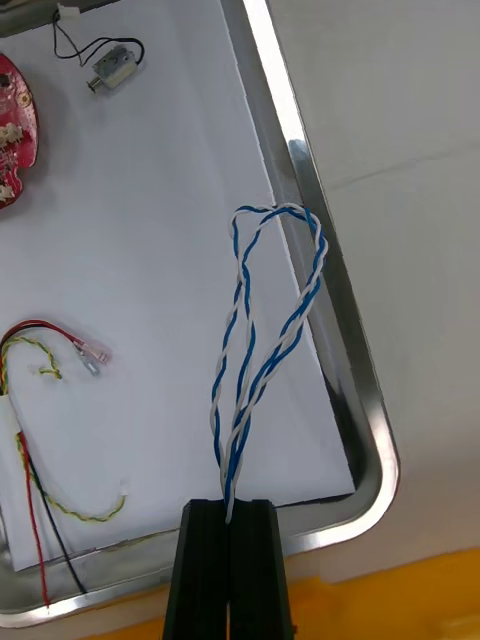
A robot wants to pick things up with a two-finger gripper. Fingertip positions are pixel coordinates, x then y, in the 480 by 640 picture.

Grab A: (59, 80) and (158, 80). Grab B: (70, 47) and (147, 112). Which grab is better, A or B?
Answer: B

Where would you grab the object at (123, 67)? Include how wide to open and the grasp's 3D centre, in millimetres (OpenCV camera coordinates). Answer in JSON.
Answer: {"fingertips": [[89, 51], [137, 97]], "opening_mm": 35, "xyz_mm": [-64, -134, 213]}

